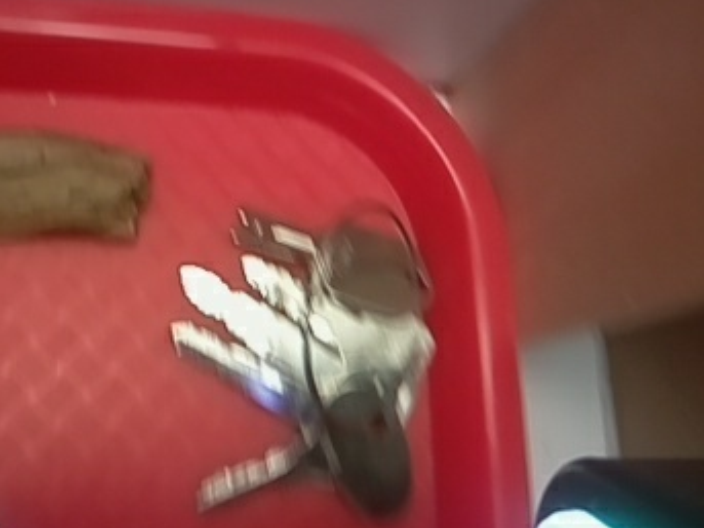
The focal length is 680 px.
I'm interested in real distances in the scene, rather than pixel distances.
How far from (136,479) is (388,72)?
4.64 inches

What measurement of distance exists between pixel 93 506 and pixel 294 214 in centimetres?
8.6

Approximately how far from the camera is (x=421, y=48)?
19.0 cm

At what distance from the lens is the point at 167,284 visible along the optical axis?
158 mm

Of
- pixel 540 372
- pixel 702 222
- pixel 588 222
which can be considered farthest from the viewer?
pixel 540 372

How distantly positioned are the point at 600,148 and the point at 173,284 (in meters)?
0.100

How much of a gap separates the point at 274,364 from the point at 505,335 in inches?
2.24

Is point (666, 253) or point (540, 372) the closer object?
point (666, 253)

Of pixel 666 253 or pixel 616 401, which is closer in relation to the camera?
pixel 666 253

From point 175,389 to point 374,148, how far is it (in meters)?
0.083

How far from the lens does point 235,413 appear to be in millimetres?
157

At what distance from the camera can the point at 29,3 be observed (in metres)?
0.147

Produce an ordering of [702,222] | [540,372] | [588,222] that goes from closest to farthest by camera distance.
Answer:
[702,222] → [588,222] → [540,372]

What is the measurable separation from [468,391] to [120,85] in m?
0.114

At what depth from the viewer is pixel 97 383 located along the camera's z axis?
0.480 ft

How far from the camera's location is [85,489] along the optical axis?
0.458 feet

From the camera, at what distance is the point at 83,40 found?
15.1cm

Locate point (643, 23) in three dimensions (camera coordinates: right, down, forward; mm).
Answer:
(58, -48, 142)

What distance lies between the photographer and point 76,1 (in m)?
0.151

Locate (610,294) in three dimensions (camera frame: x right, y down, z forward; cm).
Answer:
(5.4, 0.6, 14.8)

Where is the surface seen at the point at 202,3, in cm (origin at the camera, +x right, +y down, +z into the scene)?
(-3.6, -6.3, 16.2)

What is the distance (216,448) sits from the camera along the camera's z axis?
0.153 m

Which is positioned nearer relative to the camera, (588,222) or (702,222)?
(702,222)
